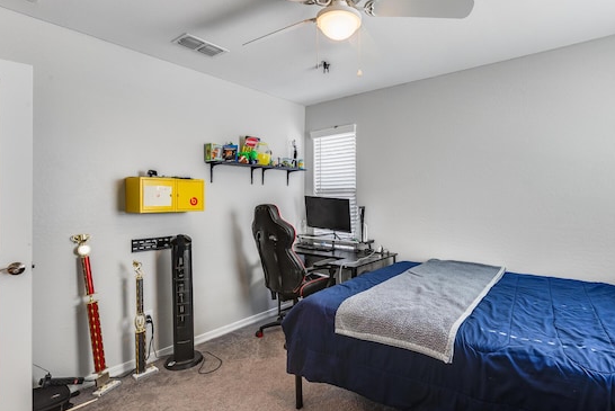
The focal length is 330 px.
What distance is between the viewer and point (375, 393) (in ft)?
5.74

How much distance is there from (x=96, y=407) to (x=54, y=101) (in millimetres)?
2073

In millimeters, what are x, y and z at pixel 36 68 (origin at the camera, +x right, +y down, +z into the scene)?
(-1824, -928, 2309)

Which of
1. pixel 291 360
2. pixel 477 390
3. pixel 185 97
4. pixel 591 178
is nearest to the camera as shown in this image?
pixel 477 390

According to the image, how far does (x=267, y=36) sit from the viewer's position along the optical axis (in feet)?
6.93

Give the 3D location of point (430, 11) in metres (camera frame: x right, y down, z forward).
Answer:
(0.65, -1.01, 1.70)

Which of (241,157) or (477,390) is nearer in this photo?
(477,390)

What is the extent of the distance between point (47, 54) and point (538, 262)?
4039 mm

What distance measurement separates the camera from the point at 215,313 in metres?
3.31

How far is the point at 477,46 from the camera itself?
103 inches

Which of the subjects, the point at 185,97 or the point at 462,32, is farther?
the point at 185,97

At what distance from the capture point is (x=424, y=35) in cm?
245

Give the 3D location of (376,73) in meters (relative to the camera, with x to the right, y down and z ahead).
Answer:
(0.68, -1.29, 3.21)

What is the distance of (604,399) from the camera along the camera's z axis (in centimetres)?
119

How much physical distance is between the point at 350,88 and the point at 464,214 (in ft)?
5.91

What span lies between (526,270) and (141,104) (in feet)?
11.6

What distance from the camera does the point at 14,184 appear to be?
2.03 meters

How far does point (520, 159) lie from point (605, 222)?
77cm

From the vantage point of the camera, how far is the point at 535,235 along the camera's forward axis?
272 centimetres

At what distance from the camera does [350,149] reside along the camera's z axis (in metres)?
3.93

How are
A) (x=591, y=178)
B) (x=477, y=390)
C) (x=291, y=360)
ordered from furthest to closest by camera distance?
(x=591, y=178), (x=291, y=360), (x=477, y=390)

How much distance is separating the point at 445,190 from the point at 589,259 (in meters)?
1.24

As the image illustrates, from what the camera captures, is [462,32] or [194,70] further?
[194,70]
